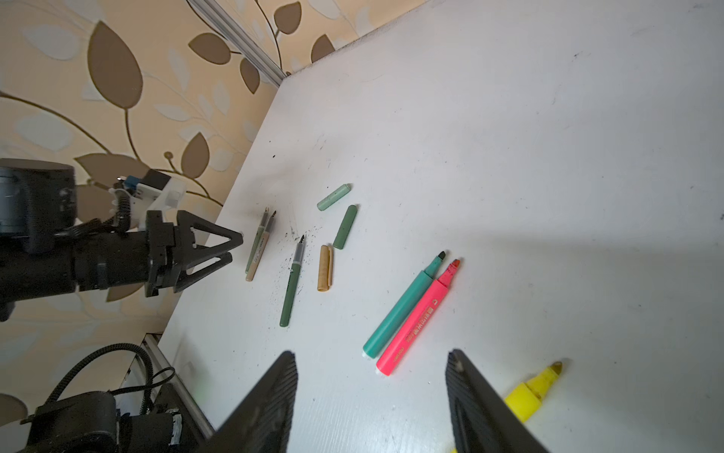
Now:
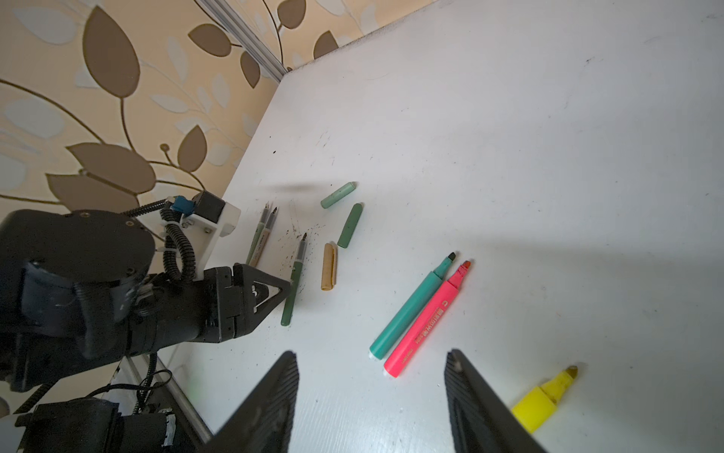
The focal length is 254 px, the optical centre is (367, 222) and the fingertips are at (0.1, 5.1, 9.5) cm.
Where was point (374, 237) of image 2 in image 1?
[368, 238]
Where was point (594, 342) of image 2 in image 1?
[579, 338]
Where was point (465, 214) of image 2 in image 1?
[455, 213]
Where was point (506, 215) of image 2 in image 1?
[495, 213]
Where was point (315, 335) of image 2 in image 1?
[312, 335]
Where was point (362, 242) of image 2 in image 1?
[356, 243]
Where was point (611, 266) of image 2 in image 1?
[597, 261]
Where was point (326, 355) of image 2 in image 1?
[322, 355]
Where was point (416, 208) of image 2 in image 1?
[408, 208]
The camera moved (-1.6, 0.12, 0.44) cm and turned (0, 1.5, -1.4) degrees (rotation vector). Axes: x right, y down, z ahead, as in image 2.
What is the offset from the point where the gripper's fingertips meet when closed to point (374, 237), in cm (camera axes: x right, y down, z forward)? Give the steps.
Same point in image 1: (368, 238)
Lens distortion: small
Without the rotation = (368, 238) rotated by (0, -1.5, 1.4) degrees = (361, 238)
Shift in x = 361 - 374 = -13 px
Pixels from centre = 361 - 367 = -6 px
Depth = (focal length * move right - pixels from centre * move ahead) / shift = (254 * (-1.6) - (-6) * 0.44) / (-13) = (-406.4 - (-2.64)) / (-13) = -403.76 / (-13) = 31.1 cm
Right of the camera = (x - centre x) * depth / focal length = (374 - 367) * 31.1 / 254 = 0.9 cm
Down from the camera = (y - centre y) * depth / focal length = (237 - 222) * 31.1 / 254 = 1.8 cm
Offset = (right, down, depth) - fingertips = (0.9, 1.8, 31.1) - (0.1, 5.1, 9.5) = (0.8, -3.3, 21.6) cm
Between the fingers? no
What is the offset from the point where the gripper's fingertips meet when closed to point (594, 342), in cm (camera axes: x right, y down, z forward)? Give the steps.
Same point in image 1: (579, 338)
Lens distortion: small
Without the rotation = (579, 338) rotated by (0, -1.5, 1.4) degrees = (565, 341)
Shift in x = 565 - 594 = -29 px
Pixels from centre = 565 - 367 = 198 px
Depth = (focal length * move right - pixels from centre * move ahead) / shift = (254 * (-1.6) - 198 * 0.44) / (-29) = (-406.4 - 87.12) / (-29) = -493.52 / (-29) = 17.0 cm
Right of the camera ~ 15.2 cm
Down from the camera ~ 7.5 cm
Offset = (right, down, depth) - fingertips = (15.2, 7.5, 17.0) - (0.1, 5.1, 9.5) = (15.1, 2.4, 7.5) cm
Between the fingers? no
